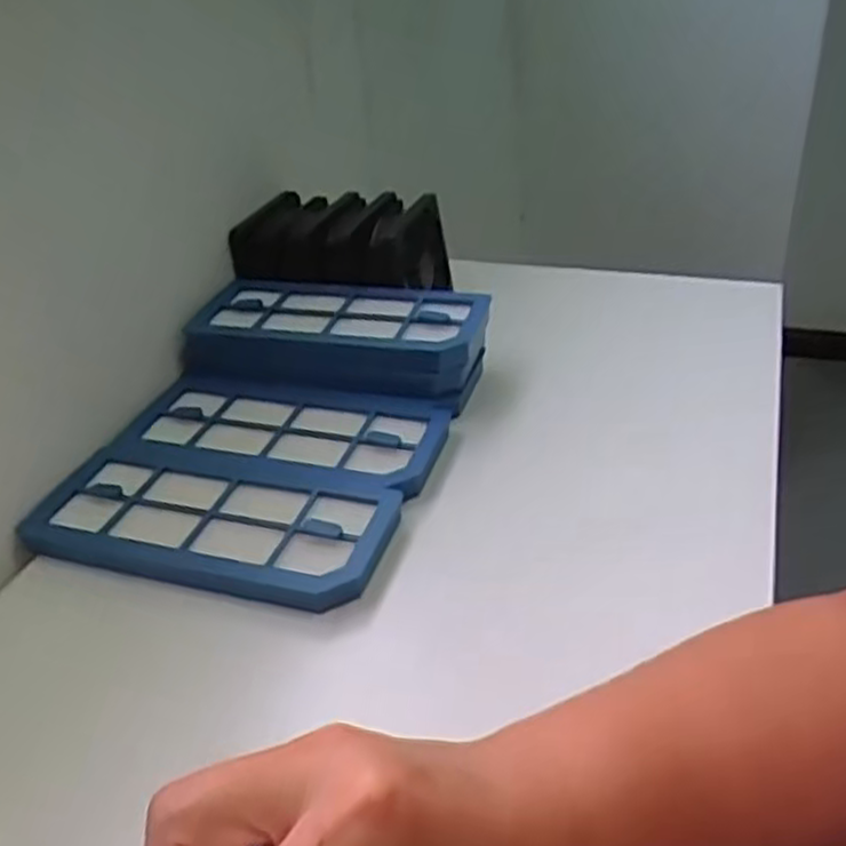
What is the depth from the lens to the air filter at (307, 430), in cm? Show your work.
Edge pixels: (151, 404), (437, 459)
Physical size across the line of sight ≈ 19.3 cm
Size in pixels = √((437 − 151)² + (459 − 404)²) = 291 px
Focal length ≈ 840 px
Depth = focal length × physical size ÷ size in pixels = 840 × 19.3 ÷ 291 = 55.7 cm
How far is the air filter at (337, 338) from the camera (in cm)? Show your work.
Edge pixels: (184, 330), (484, 348)
Physical size across the line of sight ≈ 21.8 cm
Size in pixels = √((484 − 184)² + (348 − 330)²) = 301 px
Depth = focal length × physical size ÷ size in pixels = 840 × 21.8 ÷ 301 = 60.8 cm
